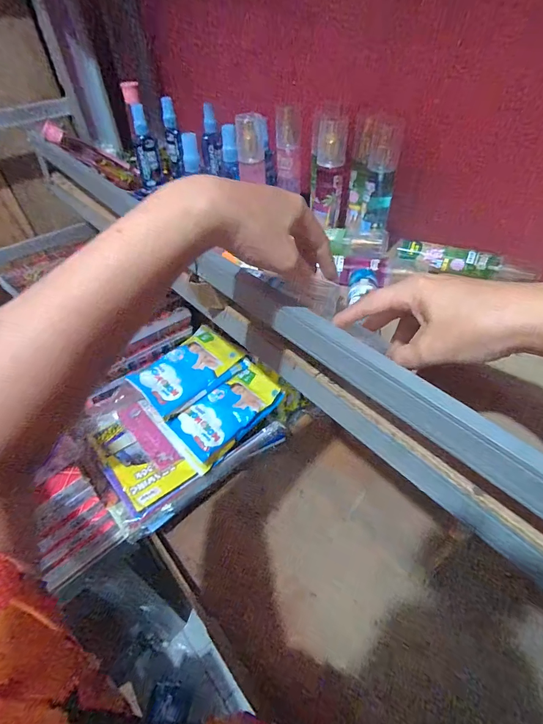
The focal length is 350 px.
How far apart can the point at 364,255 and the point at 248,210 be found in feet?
0.936

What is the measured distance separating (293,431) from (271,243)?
2.078 feet

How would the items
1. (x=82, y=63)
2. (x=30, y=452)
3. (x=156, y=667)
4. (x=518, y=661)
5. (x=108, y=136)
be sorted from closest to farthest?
(x=30, y=452), (x=518, y=661), (x=82, y=63), (x=108, y=136), (x=156, y=667)

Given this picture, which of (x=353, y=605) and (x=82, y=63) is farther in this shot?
(x=82, y=63)

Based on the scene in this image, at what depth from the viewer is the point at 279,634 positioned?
55.7 centimetres

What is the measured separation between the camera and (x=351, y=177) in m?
0.466

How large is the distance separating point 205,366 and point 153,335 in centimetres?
13.5

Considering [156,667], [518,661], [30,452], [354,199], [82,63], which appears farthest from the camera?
[156,667]

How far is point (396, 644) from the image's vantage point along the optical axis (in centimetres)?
55.6

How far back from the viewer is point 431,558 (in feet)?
2.059

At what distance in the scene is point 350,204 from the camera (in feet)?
1.612

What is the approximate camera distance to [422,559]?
2.060 ft

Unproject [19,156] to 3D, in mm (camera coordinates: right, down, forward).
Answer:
(-590, -481, 827)

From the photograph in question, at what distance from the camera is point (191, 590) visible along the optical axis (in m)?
0.582

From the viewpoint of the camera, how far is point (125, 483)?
24.99 inches

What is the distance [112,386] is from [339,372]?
580 millimetres

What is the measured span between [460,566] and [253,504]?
38.2cm

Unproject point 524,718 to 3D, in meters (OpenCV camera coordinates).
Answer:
(0.358, 0.505, 0.501)

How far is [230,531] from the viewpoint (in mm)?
672

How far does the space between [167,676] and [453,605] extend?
1022mm

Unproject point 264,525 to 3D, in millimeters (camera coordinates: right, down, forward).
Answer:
(-14, 315, 682)

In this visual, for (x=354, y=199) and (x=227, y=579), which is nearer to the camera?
(x=354, y=199)

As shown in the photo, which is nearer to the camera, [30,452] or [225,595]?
[30,452]
